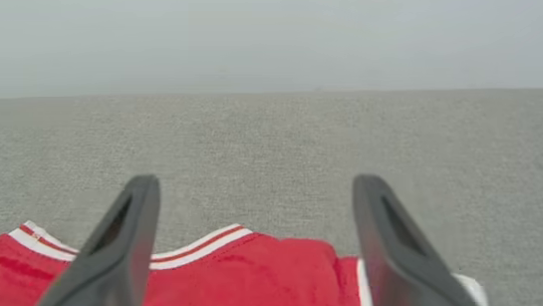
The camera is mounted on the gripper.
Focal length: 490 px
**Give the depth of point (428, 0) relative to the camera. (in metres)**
0.580

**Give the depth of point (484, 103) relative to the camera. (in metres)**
0.441

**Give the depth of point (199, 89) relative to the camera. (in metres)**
0.667

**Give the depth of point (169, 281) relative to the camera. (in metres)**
0.272

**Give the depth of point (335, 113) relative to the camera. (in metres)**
0.432

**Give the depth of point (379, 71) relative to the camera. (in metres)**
0.635

